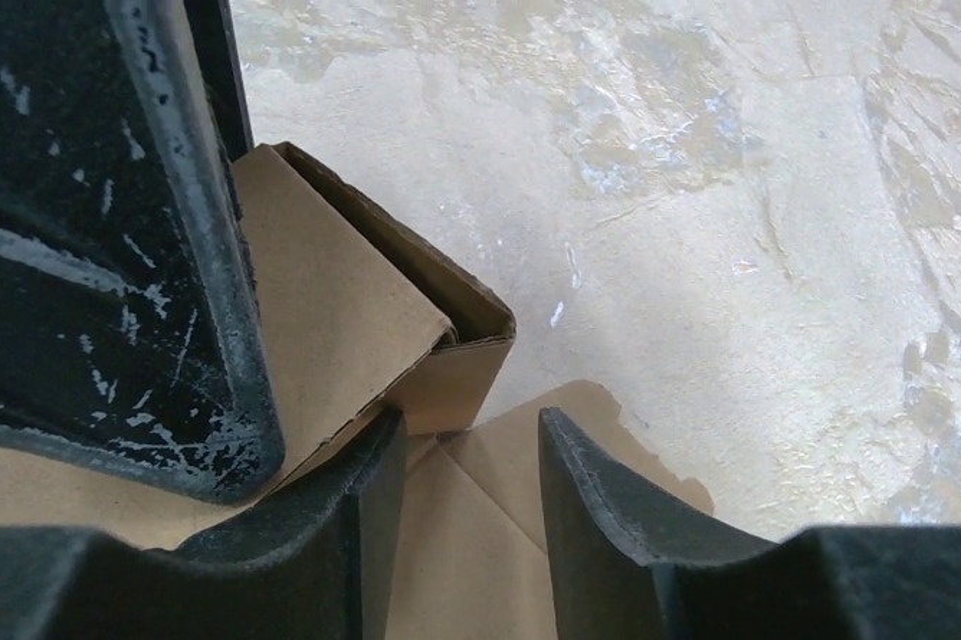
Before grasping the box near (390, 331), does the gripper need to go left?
yes
